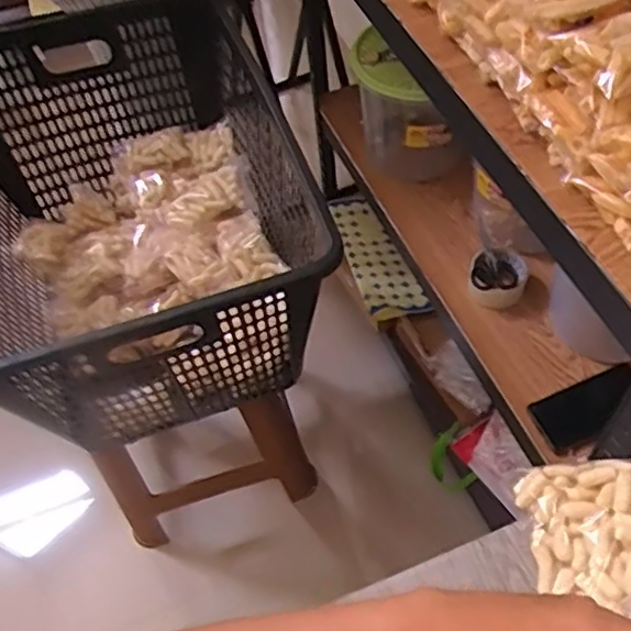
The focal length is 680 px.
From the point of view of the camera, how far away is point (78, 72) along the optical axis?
3.458 ft

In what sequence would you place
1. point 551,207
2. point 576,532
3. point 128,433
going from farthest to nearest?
point 128,433 > point 551,207 > point 576,532

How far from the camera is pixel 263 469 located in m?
1.330

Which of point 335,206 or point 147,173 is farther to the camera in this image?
point 335,206

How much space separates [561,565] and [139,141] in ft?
3.041

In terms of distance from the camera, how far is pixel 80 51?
1.059 meters

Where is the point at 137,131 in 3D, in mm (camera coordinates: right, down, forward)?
(-288, -300, 1155)

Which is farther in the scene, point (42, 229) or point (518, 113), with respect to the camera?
point (42, 229)

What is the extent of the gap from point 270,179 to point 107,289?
0.300m

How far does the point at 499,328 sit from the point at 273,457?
1.799 feet

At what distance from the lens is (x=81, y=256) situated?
107.8 cm

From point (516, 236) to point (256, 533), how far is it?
2.632 feet

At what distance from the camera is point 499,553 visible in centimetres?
54.1

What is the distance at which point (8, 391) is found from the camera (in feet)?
2.317

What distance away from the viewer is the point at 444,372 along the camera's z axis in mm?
1271

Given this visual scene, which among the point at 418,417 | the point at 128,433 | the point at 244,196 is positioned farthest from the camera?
the point at 418,417

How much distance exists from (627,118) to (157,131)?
796mm

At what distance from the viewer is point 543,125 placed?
0.639 metres

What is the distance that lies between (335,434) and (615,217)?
1.137 m

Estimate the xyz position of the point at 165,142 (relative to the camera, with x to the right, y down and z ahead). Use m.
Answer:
(-0.242, -0.280, 1.145)

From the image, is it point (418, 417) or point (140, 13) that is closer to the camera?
point (140, 13)

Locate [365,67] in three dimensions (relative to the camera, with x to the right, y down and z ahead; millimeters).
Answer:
(83, -399, 1111)

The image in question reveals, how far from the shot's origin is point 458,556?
0.547m
